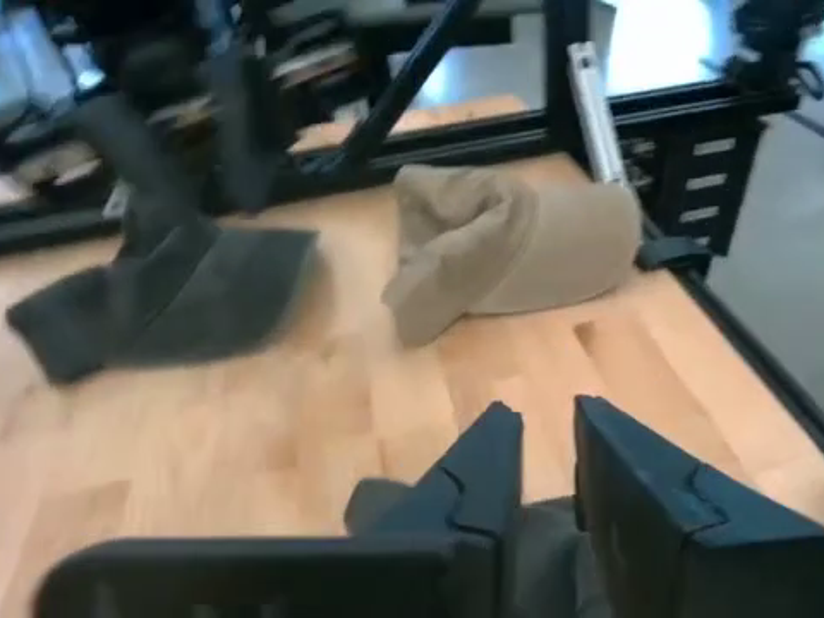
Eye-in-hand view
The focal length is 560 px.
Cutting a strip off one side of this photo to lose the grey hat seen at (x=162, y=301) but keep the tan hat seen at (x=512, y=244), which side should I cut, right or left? left
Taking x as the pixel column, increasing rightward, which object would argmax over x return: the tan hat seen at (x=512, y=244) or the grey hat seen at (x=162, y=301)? the tan hat
